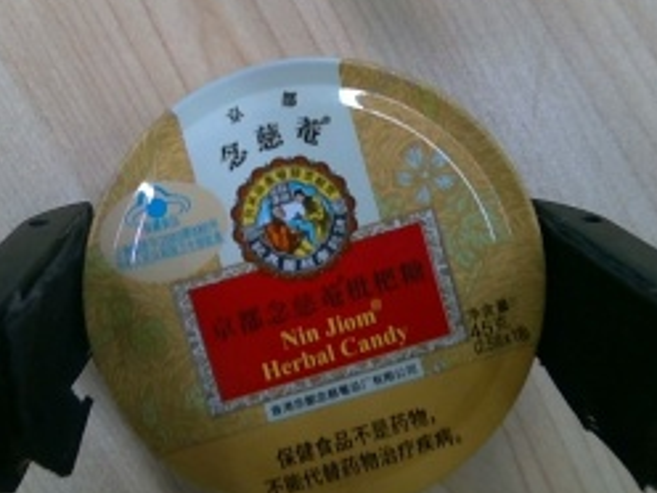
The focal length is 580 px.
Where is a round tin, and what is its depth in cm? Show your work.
Location: (316, 266)
Edge pixels: (86, 283), (541, 283)
Span in the image = 541 - 86 = 455 px
Physical span ≈ 6.2 cm
Distance = focal length * physical span / span in the image = 580 * 6.2 / 455 = 7.9 cm
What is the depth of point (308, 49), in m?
0.11
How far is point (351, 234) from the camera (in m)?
0.08
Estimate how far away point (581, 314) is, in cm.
7.7
